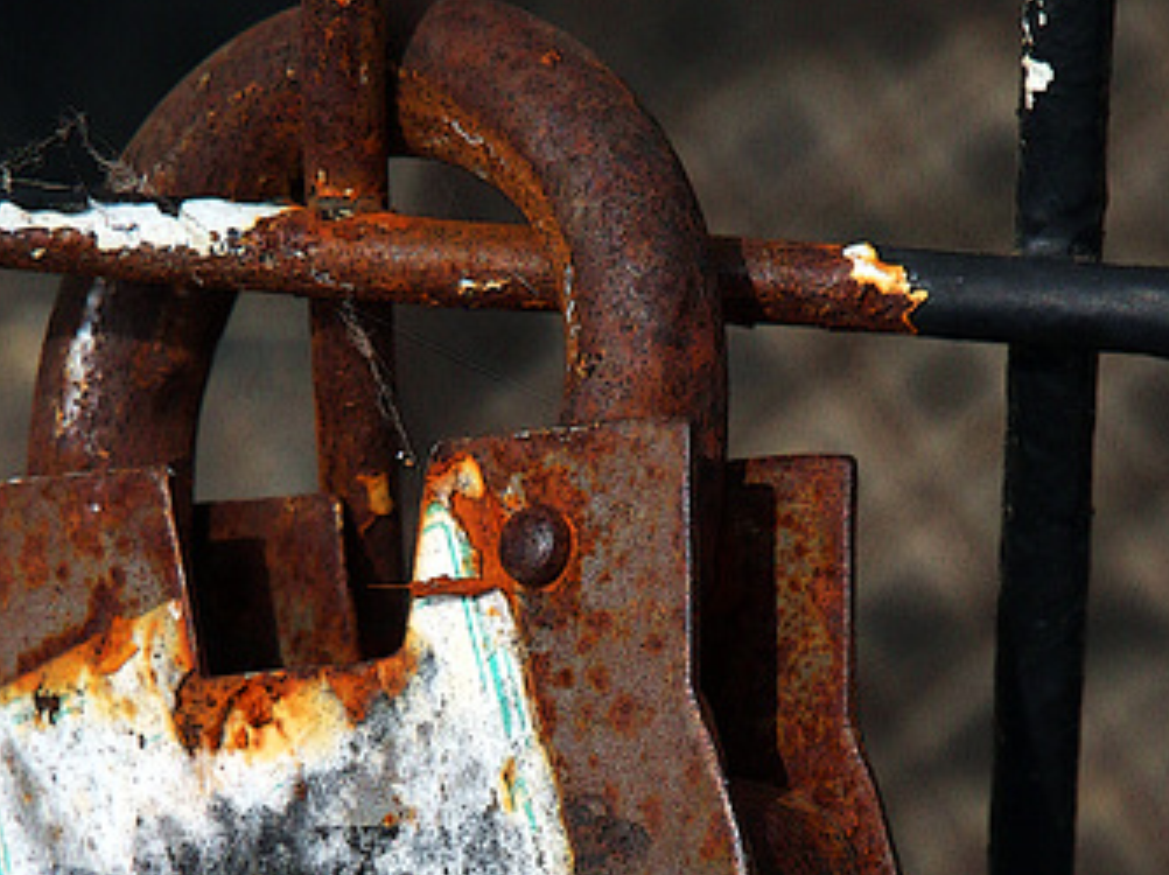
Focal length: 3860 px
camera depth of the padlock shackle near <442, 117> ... 13.9 inches
